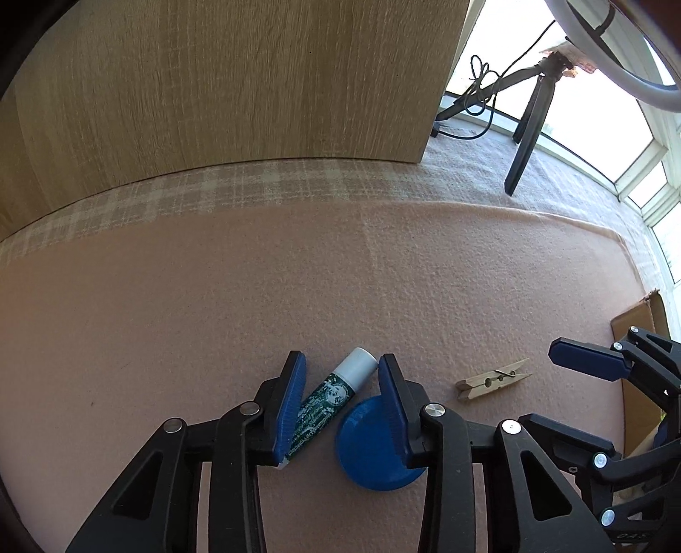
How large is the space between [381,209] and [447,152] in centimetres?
13.2

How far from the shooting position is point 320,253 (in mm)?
150

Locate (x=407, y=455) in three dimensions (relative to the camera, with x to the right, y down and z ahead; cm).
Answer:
(1.9, 4.8, 6.4)

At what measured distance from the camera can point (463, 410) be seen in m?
0.124

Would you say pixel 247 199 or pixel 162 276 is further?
pixel 247 199

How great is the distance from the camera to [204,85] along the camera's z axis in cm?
11.9

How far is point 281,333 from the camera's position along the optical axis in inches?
5.01

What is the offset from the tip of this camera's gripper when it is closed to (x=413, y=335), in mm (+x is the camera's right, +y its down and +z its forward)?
(39, -10, 7)

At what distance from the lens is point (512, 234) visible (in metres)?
0.190

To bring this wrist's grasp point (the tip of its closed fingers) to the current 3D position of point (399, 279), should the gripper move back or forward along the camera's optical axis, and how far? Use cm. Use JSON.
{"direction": "forward", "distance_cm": 2.1}

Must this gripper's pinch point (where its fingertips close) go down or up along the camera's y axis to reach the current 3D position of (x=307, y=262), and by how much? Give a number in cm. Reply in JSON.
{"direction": "up", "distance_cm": 5.0}

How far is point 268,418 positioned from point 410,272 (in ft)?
0.377

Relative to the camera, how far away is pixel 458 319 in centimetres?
14.7

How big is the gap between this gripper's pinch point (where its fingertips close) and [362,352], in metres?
0.016

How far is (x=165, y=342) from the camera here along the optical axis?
11.3 centimetres

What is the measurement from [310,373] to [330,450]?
0.039 metres

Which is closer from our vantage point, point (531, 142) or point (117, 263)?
point (117, 263)

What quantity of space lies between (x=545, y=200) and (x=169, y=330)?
39.2 cm

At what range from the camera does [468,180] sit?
21.2 centimetres

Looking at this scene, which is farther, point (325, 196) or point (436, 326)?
point (325, 196)

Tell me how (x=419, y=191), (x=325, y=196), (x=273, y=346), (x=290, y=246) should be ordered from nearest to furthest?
(x=273, y=346) → (x=290, y=246) → (x=325, y=196) → (x=419, y=191)

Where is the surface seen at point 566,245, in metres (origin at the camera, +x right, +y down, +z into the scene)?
(0.247, -0.050, 0.208)

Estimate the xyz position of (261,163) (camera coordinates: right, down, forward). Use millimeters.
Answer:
(-62, -98, 177)

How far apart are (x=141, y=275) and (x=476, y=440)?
0.604 feet

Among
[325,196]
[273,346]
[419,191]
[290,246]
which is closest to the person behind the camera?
[273,346]

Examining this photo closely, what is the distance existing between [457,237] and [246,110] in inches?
7.04

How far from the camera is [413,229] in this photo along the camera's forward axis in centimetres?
16.9
